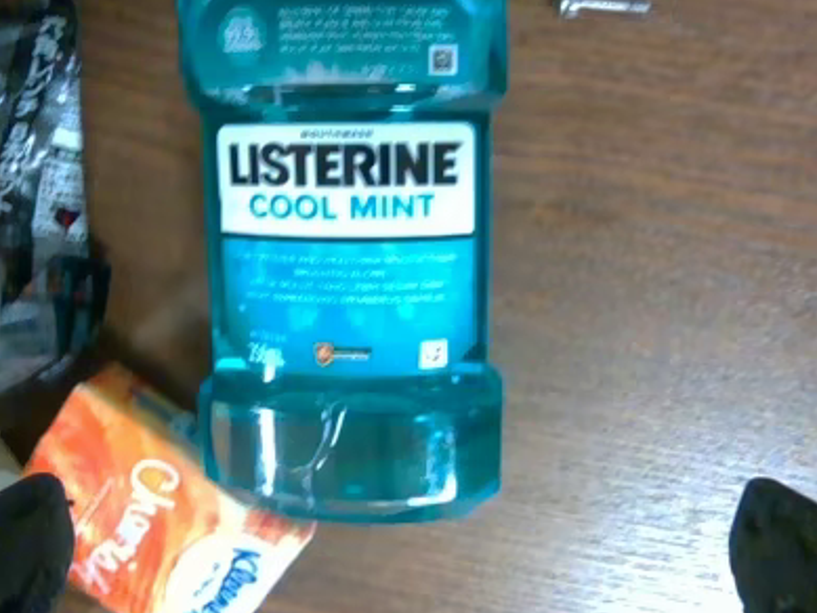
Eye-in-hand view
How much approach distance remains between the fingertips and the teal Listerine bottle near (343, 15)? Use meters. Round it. 0.07m.
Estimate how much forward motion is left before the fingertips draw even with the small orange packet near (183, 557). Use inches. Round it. 2in.
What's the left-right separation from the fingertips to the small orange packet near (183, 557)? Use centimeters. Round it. Left 6cm.
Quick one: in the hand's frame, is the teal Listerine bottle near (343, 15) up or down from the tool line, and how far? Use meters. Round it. Up 0.06m.
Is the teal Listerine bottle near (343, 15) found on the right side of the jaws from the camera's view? No.
